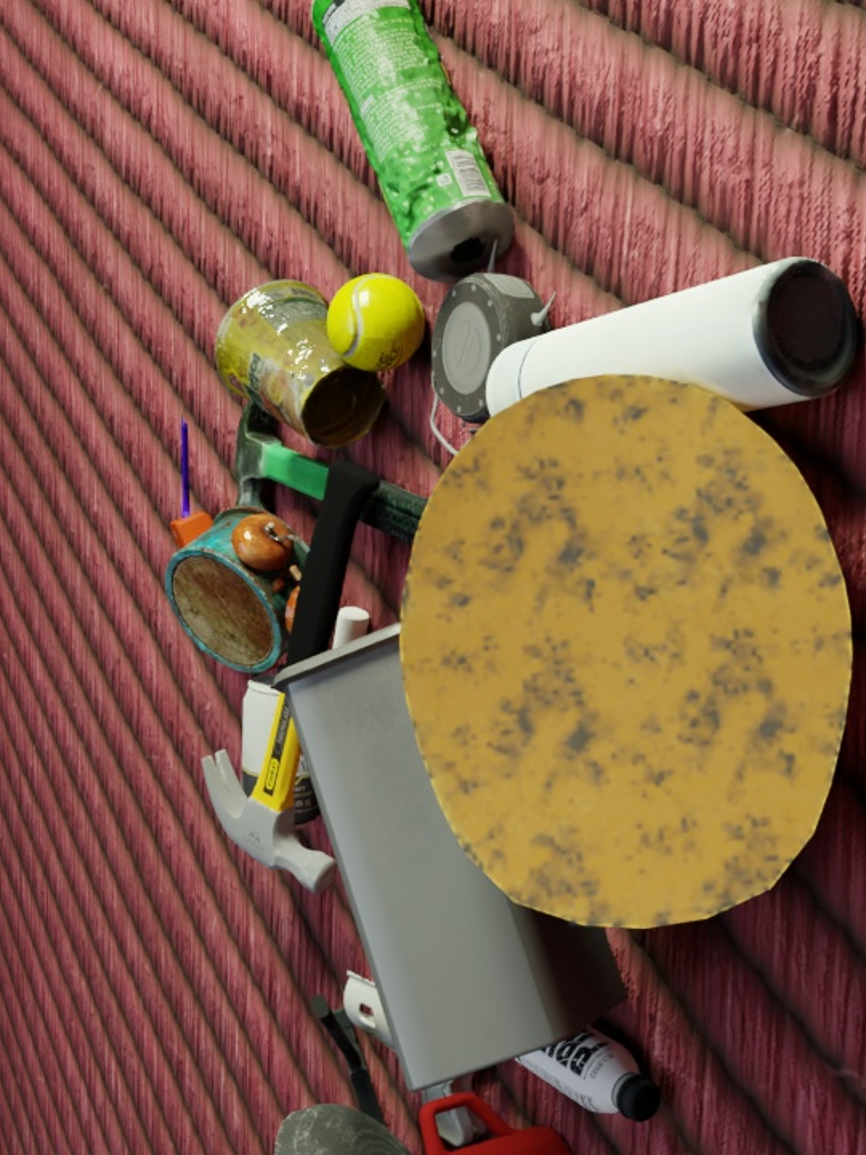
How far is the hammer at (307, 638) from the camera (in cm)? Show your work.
Edges: (331, 461), (282, 871)
True span across the line of sight: about 30.2 cm
Span in pixels = sqrt((331 - 282)^2 + (871 - 461)^2) = 413 px
Focal length: about 1470 px
Depth = focal length * true span / span in pixels = 1470 * 30.2 / 413 = 107.5 cm
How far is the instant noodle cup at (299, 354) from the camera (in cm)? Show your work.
Edges: (243, 294), (348, 445)
True span across the line of sight: about 13.3 cm
Span in pixels = sqrt((348 - 243)^2 + (445 - 294)^2) = 184 px
Depth = focal length * true span / span in pixels = 1470 * 13.3 / 184 = 106.3 cm
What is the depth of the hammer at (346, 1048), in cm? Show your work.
Edges: (322, 996), (383, 1121)
True span across the line of sight: about 9.4 cm
Span in pixels = sqrt((383 - 322)^2 + (1121 - 996)^2) = 139 px
Depth = focal length * true span / span in pixels = 1470 * 9.4 / 139 = 99.4 cm
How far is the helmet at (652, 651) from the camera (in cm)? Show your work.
Edges: (625, 376), (625, 929)
True span across the line of sight: about 27.3 cm
Span in pixels = 929 - 376 = 553 px
Depth = focal length * true span / span in pixels = 1470 * 27.3 / 553 = 72.6 cm
